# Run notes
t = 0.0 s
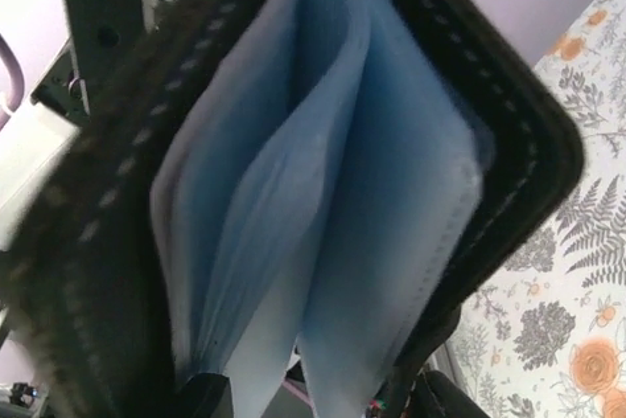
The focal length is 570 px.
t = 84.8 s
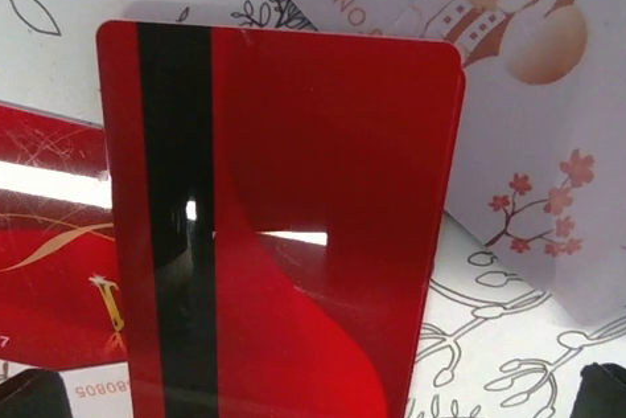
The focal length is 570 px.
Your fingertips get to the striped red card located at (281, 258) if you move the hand 8 mm left, 19 mm up and 14 mm forward.
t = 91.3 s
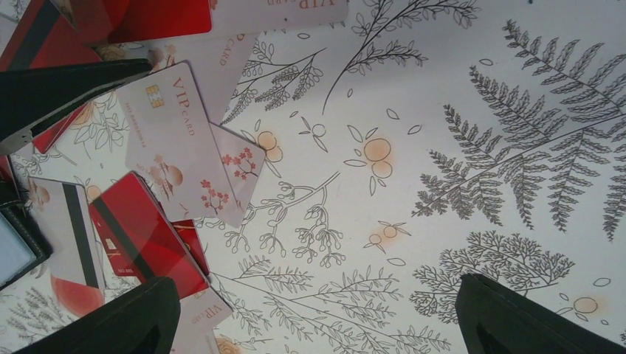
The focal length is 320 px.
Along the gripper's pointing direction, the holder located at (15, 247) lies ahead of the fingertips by 118 mm.
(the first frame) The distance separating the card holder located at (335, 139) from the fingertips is 46 mm.
